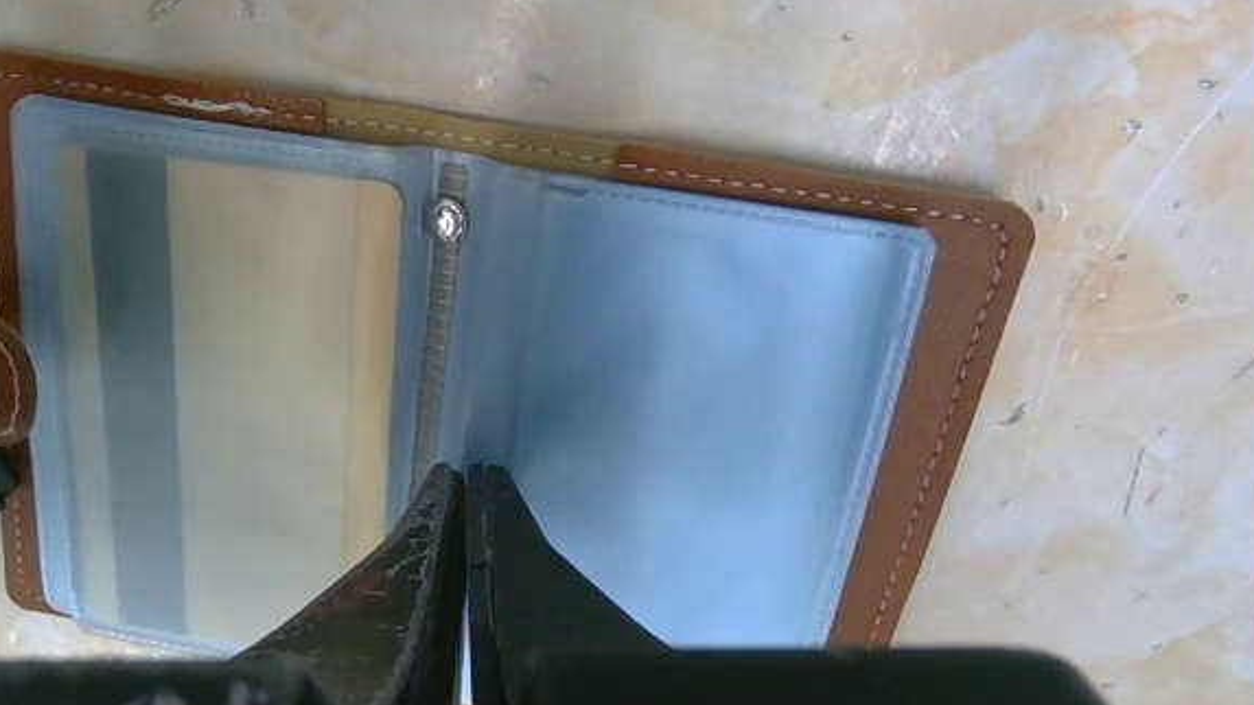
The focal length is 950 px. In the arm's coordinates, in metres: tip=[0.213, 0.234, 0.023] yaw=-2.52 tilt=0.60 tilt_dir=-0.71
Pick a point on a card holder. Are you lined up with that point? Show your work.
Card holder: pixel (324, 294)
Where the gripper would land if lowered vertically: (479, 462)
Error right in the picture ~ -0.025 m
Error up in the picture ~ 0.028 m
Picture right, in the arm's axes = (cos(yaw), sin(yaw)) = (cos(-2.52), sin(-2.52)) = (-0.813, -0.582)
Picture up, in the arm's axes = (-sin(yaw), cos(yaw)) = (0.582, -0.813)
Move = error right * picture right + error up * picture up = -0.025 * (-0.813, -0.582) + 0.028 * (0.582, -0.813) = (0.037, -0.008) m
Goal = tip + move = (0.213, 0.234) + (0.037, -0.008) = (0.250, 0.226) m
Length of the move = sqrt(0.037**2 + (-0.008)**2) = 0.038 m
Lined up (within 0.02 m)? 0.038 >= 0.02, so no
